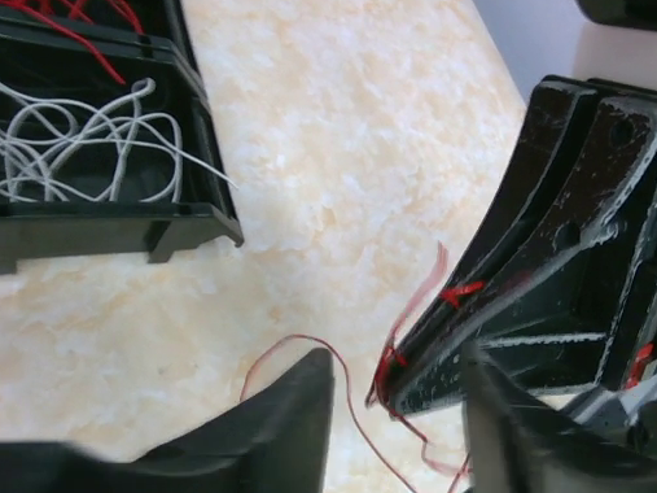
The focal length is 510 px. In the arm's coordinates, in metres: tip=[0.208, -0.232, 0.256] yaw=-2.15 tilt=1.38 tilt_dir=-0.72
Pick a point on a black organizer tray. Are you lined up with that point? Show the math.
Black organizer tray: at (38, 61)
Going straight down, the gripper lands at: (186, 459)
Offset right in the image ≈ -0.142 m
Offset up in the image ≈ 0.207 m
Image right, in the arm's axes = (cos(yaw), sin(yaw)) = (cos(-2.15), sin(-2.15)) = (-0.547, -0.837)
Image up, in the arm's axes = (-sin(yaw), cos(yaw)) = (0.837, -0.547)
Move = offset right · image right + offset up · image up = -0.142 · (-0.547, -0.837) + 0.207 · (0.837, -0.547) = (0.251, 0.006) m
Goal = tip + move = (0.208, -0.232) + (0.251, 0.006) = (0.459, -0.226) m
Length of the move = √(0.251² + 0.006²) = 0.251 m
Lined up (within 0.02 m)? 0.251 ≥ 0.02, so no
